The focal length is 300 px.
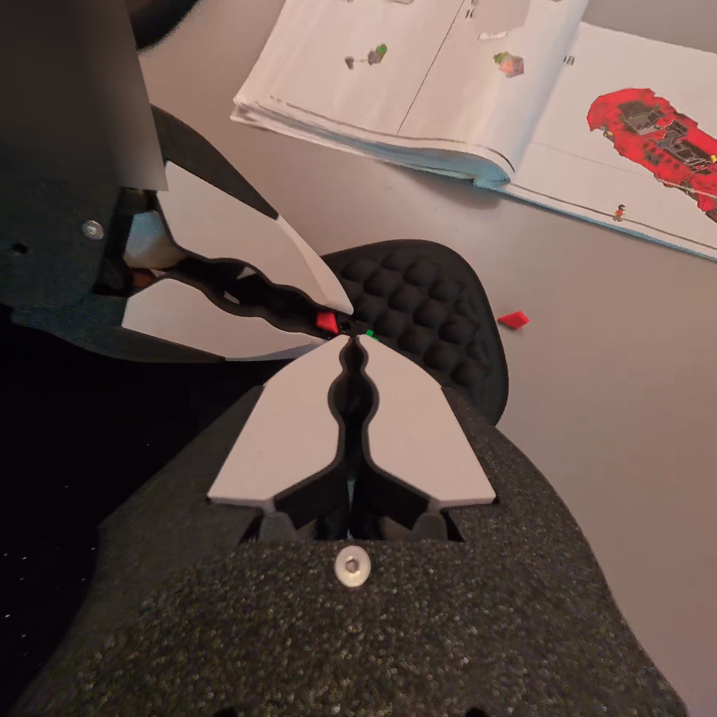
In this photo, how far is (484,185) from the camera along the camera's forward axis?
0.605 feet

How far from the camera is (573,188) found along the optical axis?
0.586ft

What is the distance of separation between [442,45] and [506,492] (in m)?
0.263

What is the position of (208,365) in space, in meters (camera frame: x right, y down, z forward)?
(-0.086, 0.004, 0.171)

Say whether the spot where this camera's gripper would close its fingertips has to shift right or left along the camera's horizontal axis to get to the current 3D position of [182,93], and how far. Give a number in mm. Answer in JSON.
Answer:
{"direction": "left", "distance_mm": 128}

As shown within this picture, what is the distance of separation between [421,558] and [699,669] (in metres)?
0.203

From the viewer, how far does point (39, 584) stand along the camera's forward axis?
0.154 meters

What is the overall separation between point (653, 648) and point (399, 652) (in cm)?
19.3

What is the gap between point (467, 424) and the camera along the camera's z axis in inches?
3.25

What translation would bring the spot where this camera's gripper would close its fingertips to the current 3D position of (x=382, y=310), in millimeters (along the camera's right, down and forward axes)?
(15, -18, 19)

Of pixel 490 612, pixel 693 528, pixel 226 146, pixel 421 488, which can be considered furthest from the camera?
pixel 226 146

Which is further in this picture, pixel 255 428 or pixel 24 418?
pixel 24 418

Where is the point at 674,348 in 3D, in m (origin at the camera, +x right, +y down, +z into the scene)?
(0.169, -0.005, 0.161)

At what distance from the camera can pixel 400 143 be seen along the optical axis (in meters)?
0.186

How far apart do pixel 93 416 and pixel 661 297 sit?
1.084ft

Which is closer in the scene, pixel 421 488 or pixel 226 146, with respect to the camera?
pixel 421 488

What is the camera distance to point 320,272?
13.8 centimetres

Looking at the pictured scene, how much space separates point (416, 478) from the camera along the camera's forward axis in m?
0.068

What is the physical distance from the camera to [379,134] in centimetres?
19.3

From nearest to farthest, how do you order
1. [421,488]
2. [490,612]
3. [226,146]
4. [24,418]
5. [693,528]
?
1. [490,612]
2. [421,488]
3. [693,528]
4. [24,418]
5. [226,146]

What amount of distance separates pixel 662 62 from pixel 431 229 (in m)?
0.173

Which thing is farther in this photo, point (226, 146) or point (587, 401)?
point (226, 146)

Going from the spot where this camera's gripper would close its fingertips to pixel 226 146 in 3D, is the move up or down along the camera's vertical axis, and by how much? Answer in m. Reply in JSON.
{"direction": "up", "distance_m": 0.140}

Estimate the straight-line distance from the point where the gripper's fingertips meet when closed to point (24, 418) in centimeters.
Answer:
19.1

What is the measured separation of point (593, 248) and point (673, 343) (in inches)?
2.59

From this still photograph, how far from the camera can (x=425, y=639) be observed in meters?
0.042

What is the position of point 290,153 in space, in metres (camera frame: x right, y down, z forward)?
(-0.047, -0.140, 0.205)
